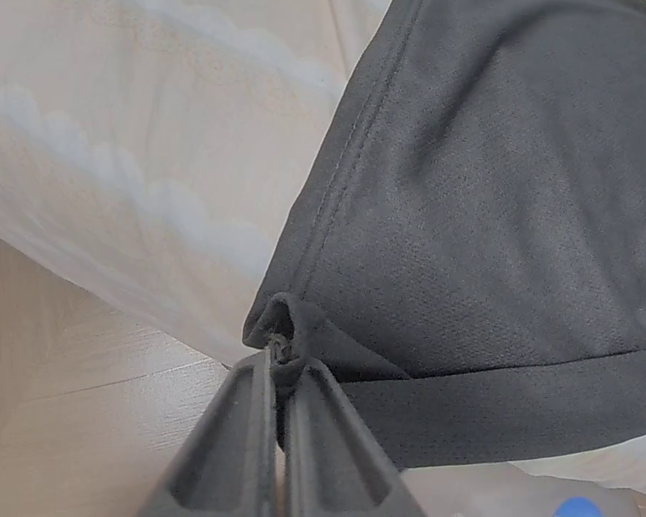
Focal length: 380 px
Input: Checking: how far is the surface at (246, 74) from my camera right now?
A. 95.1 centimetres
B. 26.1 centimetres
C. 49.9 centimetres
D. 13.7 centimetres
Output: D
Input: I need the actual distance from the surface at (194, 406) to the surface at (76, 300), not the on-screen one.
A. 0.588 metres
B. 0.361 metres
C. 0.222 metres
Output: C
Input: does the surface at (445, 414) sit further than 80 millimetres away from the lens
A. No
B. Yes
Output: B
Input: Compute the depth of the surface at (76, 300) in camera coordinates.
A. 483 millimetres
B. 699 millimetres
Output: A
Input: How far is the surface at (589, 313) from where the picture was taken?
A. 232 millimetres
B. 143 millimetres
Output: B
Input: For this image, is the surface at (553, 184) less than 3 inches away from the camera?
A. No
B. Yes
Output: A
